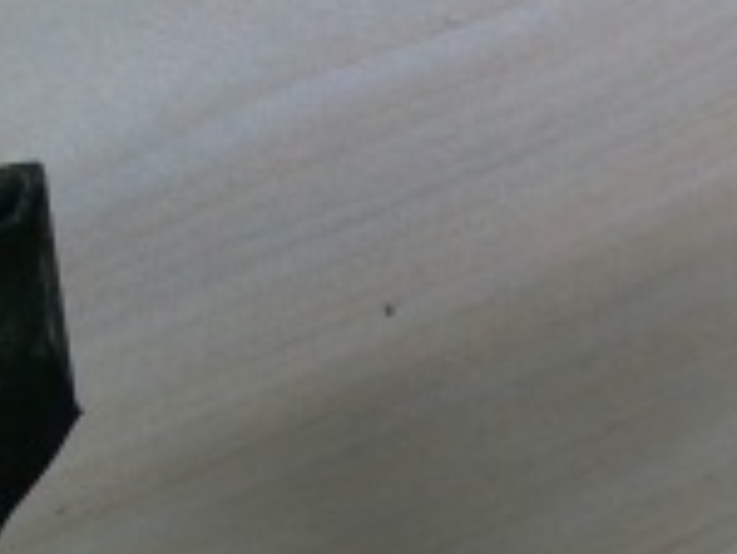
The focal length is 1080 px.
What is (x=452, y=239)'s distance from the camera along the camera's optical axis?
139mm

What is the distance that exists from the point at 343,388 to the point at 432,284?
0.056ft

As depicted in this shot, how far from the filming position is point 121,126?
0.144m

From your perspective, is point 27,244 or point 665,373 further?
point 665,373

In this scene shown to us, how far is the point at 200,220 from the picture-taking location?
142mm

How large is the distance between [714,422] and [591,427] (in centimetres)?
1.6

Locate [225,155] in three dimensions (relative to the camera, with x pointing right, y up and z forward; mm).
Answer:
(-18, 16, 142)

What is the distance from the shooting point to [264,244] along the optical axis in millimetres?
141

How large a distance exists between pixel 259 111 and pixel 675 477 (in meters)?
0.071

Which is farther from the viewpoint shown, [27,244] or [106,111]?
[106,111]

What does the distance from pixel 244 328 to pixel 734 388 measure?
6.2cm

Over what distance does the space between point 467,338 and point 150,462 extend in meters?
0.042

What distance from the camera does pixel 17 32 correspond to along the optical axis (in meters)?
0.147

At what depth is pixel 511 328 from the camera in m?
0.136

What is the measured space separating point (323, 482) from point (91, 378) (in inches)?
1.25

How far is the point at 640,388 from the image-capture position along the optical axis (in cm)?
13.4

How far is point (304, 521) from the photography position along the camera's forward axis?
0.446ft

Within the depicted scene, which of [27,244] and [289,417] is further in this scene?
[289,417]

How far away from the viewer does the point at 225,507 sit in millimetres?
137

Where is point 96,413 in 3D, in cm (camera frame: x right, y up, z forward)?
(-3.3, -1.7, 14.0)

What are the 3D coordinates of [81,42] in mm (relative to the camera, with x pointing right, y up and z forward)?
(-37, 31, 146)
